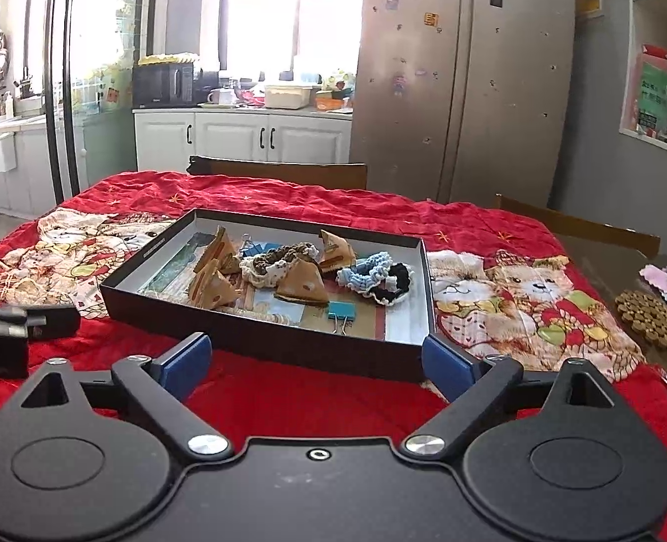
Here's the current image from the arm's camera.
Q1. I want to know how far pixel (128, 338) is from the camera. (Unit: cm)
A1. 31.1 cm, roughly.

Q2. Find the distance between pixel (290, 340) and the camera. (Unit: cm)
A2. Somewhere near 29.9 cm.

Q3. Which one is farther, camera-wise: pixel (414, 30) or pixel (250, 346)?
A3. pixel (414, 30)

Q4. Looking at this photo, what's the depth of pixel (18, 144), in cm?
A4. It's roughly 188.9 cm from the lens.

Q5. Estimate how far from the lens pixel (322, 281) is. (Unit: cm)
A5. Close to 38.8 cm.

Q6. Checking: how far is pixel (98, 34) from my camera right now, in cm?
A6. Estimated at 150.7 cm.

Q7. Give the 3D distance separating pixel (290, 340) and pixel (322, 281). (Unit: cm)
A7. They're about 10.3 cm apart.

